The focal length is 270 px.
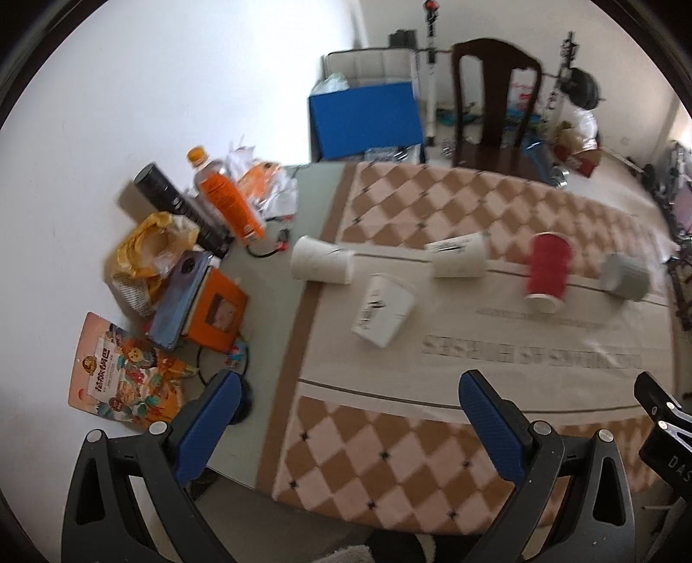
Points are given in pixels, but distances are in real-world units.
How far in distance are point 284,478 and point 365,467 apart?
128 mm

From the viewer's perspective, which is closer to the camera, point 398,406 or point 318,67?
point 398,406

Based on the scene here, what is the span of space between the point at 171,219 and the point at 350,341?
35.8cm

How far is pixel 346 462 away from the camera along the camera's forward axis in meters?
0.331

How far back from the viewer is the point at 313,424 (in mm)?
364

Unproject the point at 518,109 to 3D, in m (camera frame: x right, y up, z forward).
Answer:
(1.208, 1.301, 1.243)

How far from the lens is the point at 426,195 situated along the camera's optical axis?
502mm

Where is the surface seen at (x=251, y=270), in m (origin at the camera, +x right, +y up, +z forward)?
(-0.191, 0.047, 0.503)

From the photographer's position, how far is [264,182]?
0.551 m

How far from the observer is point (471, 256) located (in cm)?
36.3

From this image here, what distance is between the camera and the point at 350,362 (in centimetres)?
39.5

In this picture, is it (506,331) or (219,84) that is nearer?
(506,331)

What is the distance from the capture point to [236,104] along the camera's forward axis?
511 mm

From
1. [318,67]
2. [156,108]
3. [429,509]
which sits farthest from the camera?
[318,67]

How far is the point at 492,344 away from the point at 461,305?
81 mm

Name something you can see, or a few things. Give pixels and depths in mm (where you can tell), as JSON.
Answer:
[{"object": "snack packet", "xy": [121, 377]}, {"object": "black cylinder", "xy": [182, 204], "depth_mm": 384}, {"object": "orange bottle", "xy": [227, 199], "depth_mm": 402}, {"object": "yellow bag", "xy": [152, 247], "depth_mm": 351}, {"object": "orange box", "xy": [216, 314], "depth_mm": 390}]

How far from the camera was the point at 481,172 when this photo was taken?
0.505 metres

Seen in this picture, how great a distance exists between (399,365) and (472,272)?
0.596 feet
